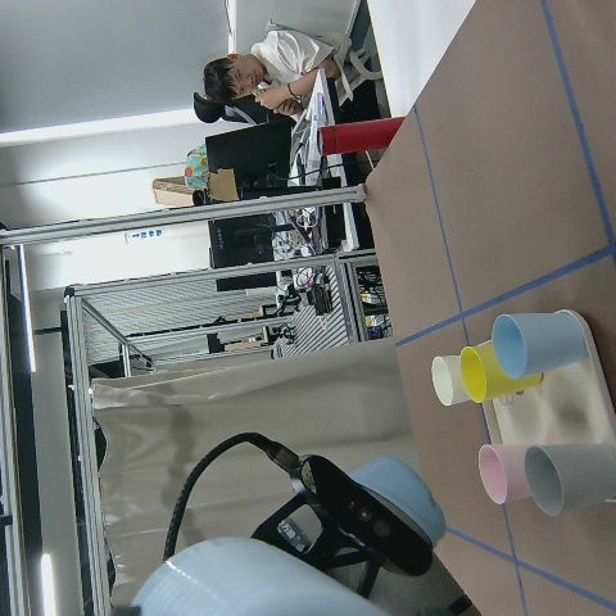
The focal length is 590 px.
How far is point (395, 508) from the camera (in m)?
0.372
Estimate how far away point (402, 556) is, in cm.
34.4
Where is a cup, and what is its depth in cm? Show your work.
Location: (533, 343)
Endpoints: (532, 313), (547, 370)
Apparent size = sqrt((547 - 532)^2 + (370 - 313)^2) = 59 px
True size ≈ 6.6 cm
Distance from the camera = focal length * true size / apparent size = 590 * 6.6 / 59 = 66.0 cm
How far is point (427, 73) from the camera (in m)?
1.240
